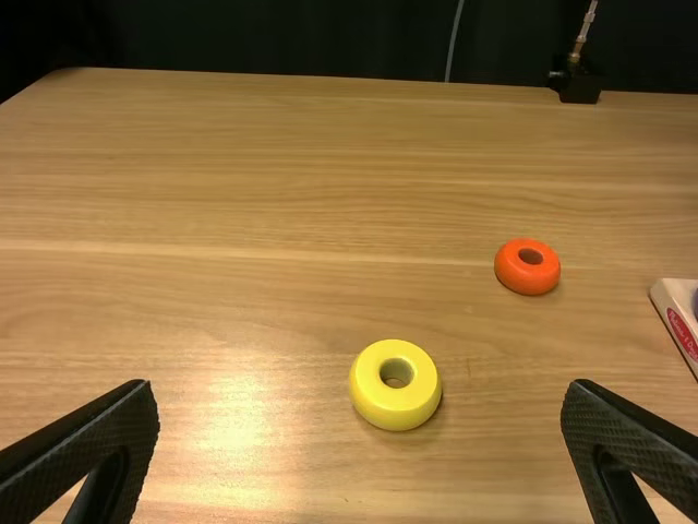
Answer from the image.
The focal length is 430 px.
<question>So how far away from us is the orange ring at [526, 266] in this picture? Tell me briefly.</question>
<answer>283 mm from the camera.</answer>
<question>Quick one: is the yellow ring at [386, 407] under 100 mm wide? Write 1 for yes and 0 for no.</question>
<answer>1</answer>
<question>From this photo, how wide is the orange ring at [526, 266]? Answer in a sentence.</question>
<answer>My estimate is 41 mm.</answer>
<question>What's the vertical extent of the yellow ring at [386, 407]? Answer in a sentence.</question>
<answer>I'd say 21 mm.</answer>
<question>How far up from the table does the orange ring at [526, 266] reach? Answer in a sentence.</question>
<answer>Its top is 20 mm up.</answer>
